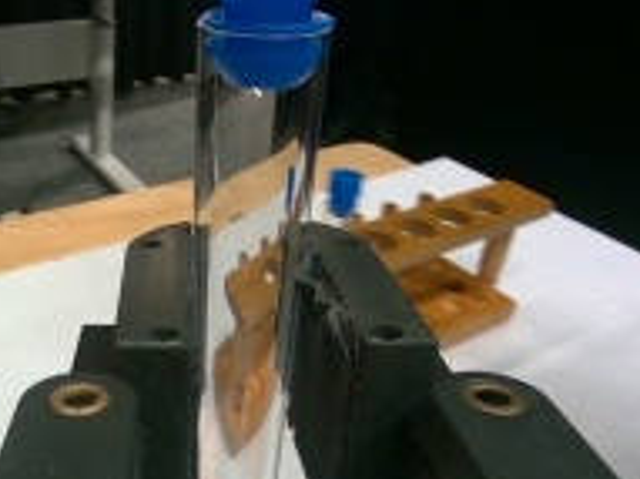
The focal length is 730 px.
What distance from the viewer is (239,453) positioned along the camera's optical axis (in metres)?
0.091

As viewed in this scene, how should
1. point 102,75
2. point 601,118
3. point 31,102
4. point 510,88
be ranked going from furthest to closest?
1. point 31,102
2. point 102,75
3. point 510,88
4. point 601,118

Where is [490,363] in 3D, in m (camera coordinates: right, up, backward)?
(0.098, -0.074, -0.457)

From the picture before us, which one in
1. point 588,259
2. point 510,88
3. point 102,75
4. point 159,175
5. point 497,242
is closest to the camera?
point 497,242

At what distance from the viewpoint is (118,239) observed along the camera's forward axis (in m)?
0.541

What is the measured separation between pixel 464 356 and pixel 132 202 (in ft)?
0.958

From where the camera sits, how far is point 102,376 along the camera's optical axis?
72 mm

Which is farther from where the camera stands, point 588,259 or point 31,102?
point 31,102

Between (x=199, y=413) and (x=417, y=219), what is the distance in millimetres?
336

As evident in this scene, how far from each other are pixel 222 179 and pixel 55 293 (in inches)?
15.60

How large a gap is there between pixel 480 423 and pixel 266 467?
0.034 m

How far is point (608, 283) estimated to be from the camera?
568 mm

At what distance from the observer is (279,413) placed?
0.091 m

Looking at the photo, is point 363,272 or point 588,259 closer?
point 363,272

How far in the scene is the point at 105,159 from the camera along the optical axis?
194.5cm

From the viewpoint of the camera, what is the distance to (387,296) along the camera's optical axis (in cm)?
8.5

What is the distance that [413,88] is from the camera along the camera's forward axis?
4.759 ft

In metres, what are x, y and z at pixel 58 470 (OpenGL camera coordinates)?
(-0.022, -0.020, -0.058)

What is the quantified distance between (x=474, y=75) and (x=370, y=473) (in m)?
1.319

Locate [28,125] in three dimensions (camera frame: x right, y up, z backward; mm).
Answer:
(-892, 353, -2126)

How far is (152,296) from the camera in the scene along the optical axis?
0.084 meters

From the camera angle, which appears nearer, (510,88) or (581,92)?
(581,92)

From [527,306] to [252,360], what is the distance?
0.461 meters
